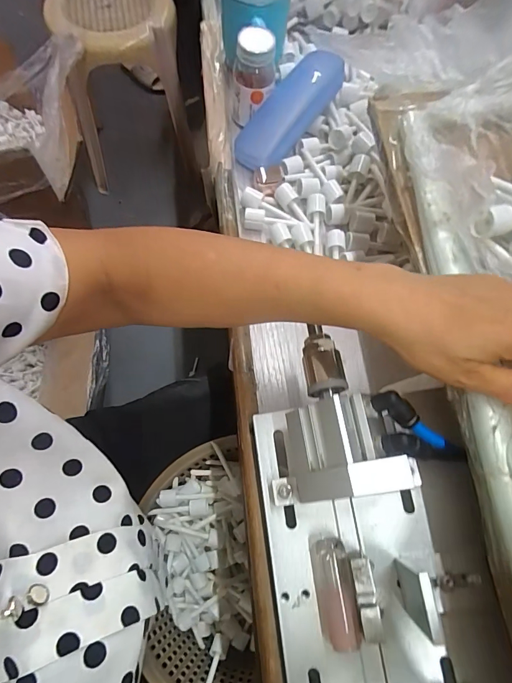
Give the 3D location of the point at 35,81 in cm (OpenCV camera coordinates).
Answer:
(-56.4, -64.8, 104.9)

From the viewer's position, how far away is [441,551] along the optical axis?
0.840 ft

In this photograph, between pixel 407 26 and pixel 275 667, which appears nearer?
pixel 275 667

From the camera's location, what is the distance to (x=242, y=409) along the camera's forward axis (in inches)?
13.26

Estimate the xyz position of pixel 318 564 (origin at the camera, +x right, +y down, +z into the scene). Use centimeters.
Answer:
(4.6, 16.5, 26.1)

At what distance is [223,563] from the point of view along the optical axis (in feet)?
1.51

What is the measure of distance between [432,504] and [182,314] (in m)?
0.23

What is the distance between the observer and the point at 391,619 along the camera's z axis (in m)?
0.25

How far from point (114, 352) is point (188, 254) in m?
0.94

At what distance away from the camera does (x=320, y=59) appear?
0.46 metres

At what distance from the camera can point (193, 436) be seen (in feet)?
1.56

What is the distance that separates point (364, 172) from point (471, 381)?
308 millimetres

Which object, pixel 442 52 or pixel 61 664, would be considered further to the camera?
pixel 442 52

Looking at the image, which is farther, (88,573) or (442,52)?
(442,52)

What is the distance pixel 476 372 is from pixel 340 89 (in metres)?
0.40

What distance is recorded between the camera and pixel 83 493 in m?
0.22

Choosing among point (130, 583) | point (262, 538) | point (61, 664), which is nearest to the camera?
point (61, 664)

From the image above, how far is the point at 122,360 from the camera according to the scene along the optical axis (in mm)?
1102

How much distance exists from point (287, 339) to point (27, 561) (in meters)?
0.27

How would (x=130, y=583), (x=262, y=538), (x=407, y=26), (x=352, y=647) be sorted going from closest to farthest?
(x=130, y=583) → (x=352, y=647) → (x=262, y=538) → (x=407, y=26)

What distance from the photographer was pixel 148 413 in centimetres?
48.5

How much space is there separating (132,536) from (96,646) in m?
0.06

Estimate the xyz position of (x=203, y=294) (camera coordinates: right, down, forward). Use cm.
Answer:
(-3.3, -2.7, 24.5)
